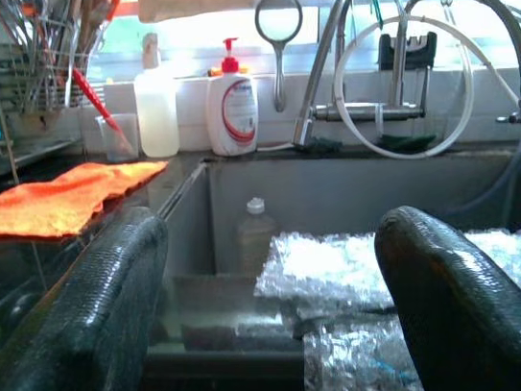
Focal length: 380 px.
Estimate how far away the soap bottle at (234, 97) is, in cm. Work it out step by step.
Actual size ≈ 8.2 cm
Opposite edges: (207, 97), (256, 97)
Size in pixels = 256 - 207 = 49 px
Distance from the camera = focal length * actual size / size in pixels = 380 * 8.2 / 49 = 63.6 cm
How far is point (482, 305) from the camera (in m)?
0.061
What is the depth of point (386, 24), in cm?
59.7
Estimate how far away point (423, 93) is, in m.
0.632
